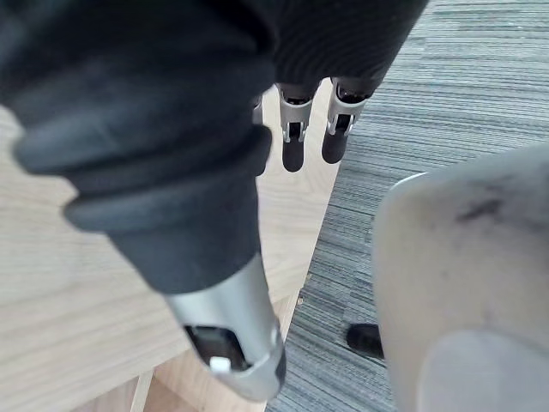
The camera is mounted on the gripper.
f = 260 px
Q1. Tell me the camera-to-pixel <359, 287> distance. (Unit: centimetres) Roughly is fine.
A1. 61 cm

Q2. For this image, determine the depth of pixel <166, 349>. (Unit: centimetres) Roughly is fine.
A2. 26 cm

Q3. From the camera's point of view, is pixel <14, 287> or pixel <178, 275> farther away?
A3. pixel <14, 287>

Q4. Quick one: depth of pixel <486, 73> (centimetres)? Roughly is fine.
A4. 53 cm

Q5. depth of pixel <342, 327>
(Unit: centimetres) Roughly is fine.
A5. 62 cm

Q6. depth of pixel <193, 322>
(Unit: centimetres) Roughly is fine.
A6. 7 cm

